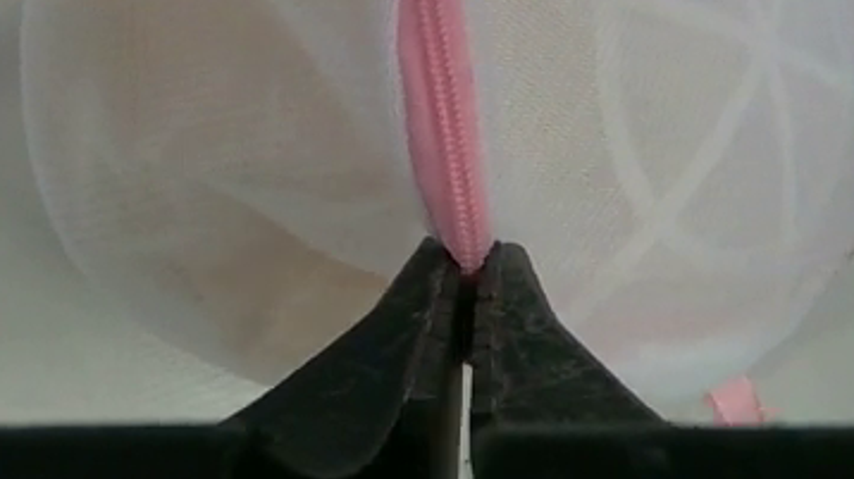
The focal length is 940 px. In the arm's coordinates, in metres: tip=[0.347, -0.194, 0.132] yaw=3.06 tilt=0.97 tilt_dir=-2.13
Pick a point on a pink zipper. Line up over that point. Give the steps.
Pink zipper: pixel (432, 3)
Where the gripper would land: (236, 190)
Offset right in the picture ≈ -0.012 m (measured in the arm's xy plane; from this camera angle, the point appears right of the landing spot)
Offset up in the picture ≈ 0.039 m
Picture right, in the arm's axes = (cos(yaw), sin(yaw)) = (cos(3.06), sin(3.06)) = (-0.997, 0.082)
Picture up, in the arm's axes = (-sin(yaw), cos(yaw)) = (-0.082, -0.997)
Move = offset right · picture right + offset up · picture up = -0.012 · (-0.997, 0.082) + 0.039 · (-0.082, -0.997) = (0.009, -0.040) m
New position = tip + move = (0.347, -0.194) + (0.009, -0.040) = (0.356, -0.234) m
Length of the move = √(0.009² + (-0.040)²) = 0.041 m
Lined up before the move (within 0.02 m)? 0.041 ≥ 0.02, so no
